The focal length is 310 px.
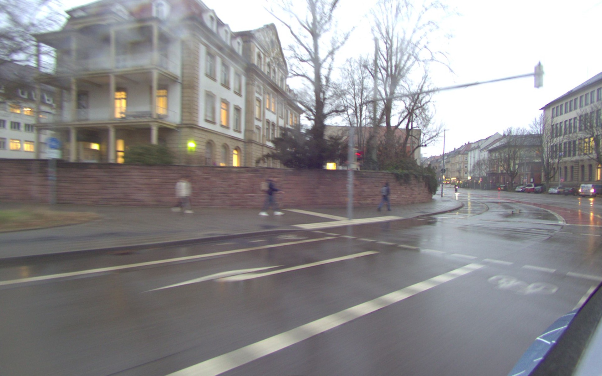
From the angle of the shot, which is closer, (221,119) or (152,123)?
(152,123)

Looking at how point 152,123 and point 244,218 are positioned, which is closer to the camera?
point 244,218

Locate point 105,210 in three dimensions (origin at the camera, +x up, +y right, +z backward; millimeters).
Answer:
(-1124, -8662, -14091)

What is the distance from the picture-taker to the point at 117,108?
89.4 ft

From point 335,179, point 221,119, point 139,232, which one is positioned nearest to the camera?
point 139,232

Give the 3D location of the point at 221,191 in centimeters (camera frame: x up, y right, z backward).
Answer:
(-39, -412, -1699)

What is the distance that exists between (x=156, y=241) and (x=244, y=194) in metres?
9.32

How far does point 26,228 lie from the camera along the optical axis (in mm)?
8719

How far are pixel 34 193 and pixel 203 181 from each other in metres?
8.93

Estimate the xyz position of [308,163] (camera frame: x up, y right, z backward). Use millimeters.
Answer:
(1216, 657, -18555)

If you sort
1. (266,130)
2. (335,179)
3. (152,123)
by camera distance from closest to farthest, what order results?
1. (335,179)
2. (152,123)
3. (266,130)

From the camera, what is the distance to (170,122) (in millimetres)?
27630

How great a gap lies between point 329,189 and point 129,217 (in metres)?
11.3

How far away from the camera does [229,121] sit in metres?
35.2

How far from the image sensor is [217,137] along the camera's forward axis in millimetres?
32658

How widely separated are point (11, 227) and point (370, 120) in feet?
61.4

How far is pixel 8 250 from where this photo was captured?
6640mm

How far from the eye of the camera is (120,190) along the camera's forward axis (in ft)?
53.5

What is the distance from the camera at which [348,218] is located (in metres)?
14.4

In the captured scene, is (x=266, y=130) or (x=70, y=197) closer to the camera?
(x=70, y=197)

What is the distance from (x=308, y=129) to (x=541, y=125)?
6459 cm

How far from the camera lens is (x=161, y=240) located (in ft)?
26.6

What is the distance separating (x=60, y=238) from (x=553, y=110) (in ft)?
295
